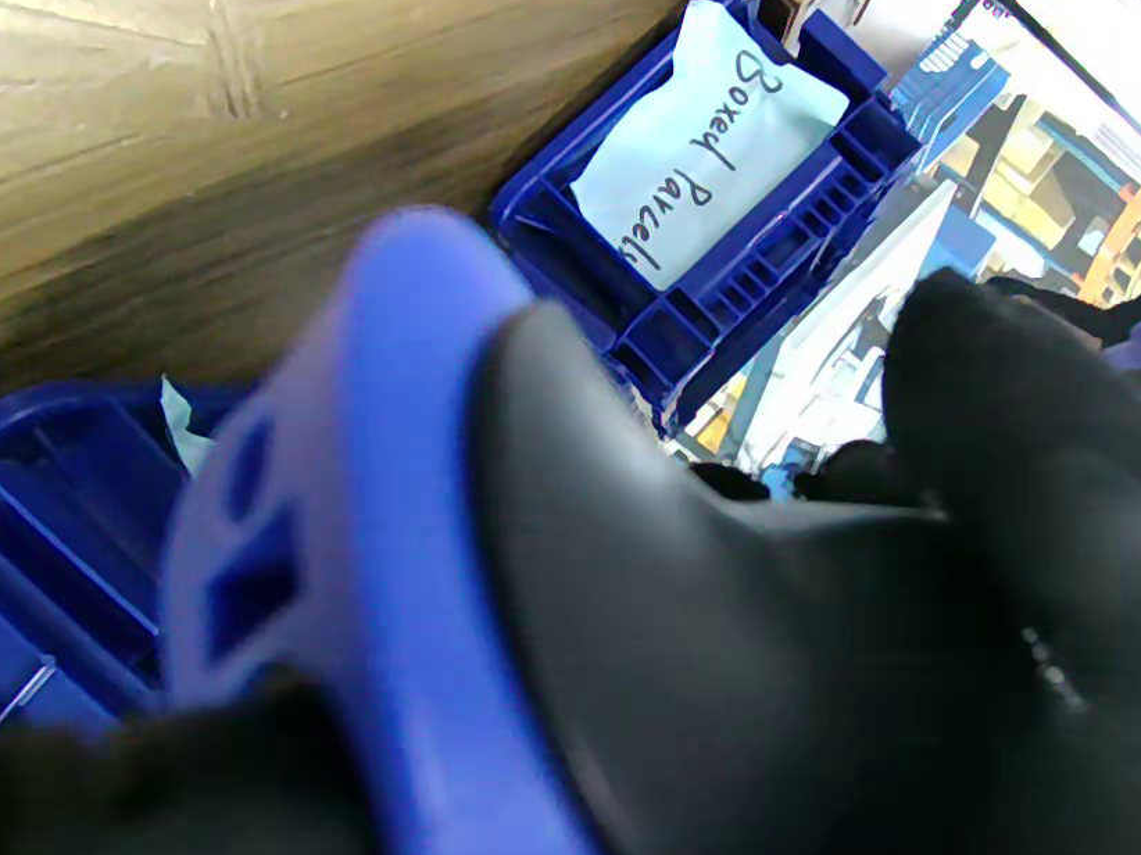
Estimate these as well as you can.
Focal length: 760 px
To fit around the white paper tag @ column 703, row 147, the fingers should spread 8 cm.
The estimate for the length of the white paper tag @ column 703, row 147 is 13 cm.
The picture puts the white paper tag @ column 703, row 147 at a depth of 40 cm.
